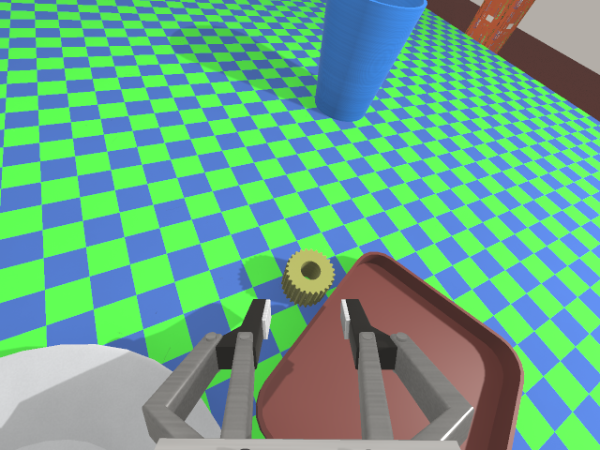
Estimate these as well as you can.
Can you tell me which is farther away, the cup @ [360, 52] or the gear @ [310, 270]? cup
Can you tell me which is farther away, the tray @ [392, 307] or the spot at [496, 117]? spot at [496, 117]
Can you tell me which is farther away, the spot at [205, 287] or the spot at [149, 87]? spot at [149, 87]
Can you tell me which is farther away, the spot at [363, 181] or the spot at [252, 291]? spot at [363, 181]
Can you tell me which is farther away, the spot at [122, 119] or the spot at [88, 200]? spot at [122, 119]
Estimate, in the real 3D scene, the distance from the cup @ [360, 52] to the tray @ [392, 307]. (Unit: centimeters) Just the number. 21.4
